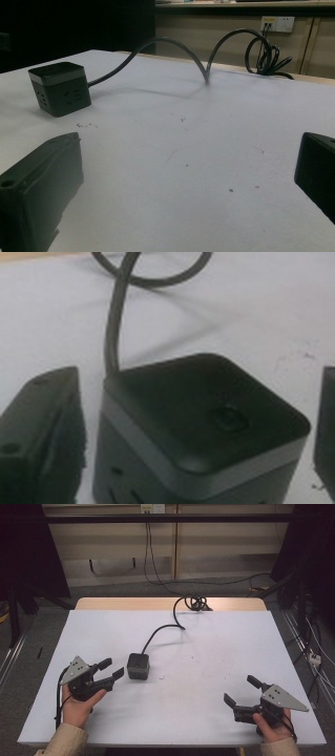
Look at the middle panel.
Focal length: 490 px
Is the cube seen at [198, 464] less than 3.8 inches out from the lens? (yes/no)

no

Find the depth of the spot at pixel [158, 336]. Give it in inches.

13.1 inches

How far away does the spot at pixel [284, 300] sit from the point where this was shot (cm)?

42.6 centimeters

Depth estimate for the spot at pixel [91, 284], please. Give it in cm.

38.7 centimeters

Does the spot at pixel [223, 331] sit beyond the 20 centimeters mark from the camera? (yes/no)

yes

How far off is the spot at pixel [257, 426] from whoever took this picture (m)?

0.167 meters

